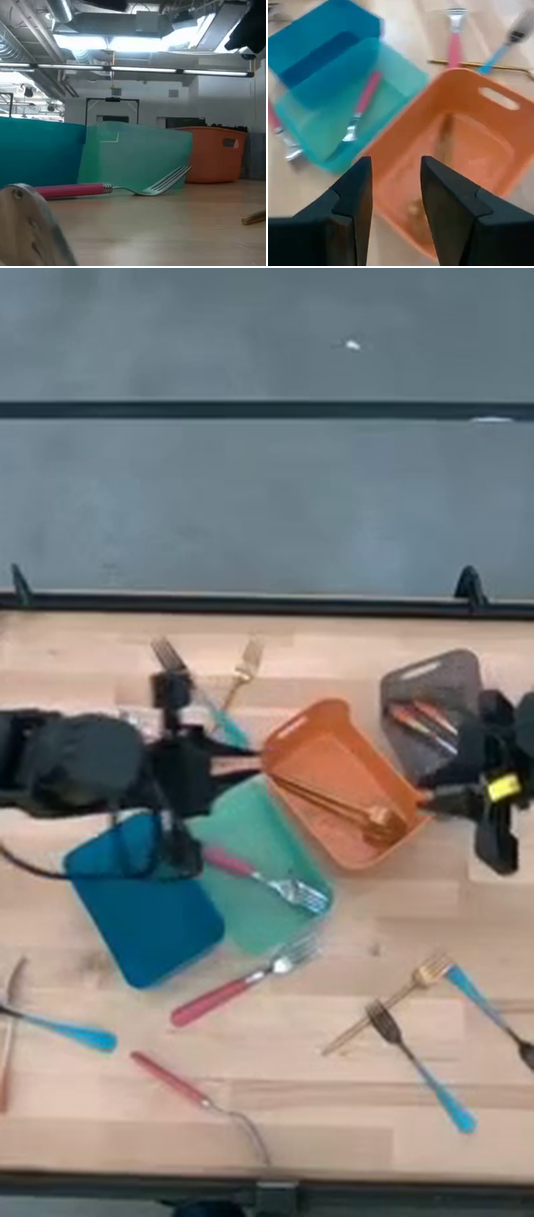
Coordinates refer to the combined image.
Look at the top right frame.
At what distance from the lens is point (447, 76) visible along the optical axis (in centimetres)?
32.6

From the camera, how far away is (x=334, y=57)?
44.3 centimetres

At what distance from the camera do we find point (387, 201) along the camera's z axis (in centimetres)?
31.7

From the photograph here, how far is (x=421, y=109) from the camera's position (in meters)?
0.33

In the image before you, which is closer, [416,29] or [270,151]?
[270,151]

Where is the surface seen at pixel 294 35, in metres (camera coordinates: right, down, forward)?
(-0.184, -0.170, 0.409)

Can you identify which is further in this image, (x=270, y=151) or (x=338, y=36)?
(x=338, y=36)

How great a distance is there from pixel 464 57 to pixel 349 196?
16.29 inches

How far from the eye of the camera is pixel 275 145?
361 millimetres

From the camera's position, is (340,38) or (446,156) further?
(340,38)

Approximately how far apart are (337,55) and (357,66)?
74 millimetres

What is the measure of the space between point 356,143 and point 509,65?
0.28 m

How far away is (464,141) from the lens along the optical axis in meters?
0.36

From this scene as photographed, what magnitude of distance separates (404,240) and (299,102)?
0.24 m

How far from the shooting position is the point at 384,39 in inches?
18.41

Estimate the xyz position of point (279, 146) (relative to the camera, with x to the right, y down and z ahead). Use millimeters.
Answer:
(-187, 21, 360)

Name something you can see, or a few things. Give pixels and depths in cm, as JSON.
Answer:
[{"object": "pink-handled fork", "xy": [361, 103], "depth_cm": 37.6}]

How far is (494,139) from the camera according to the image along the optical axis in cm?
35.8
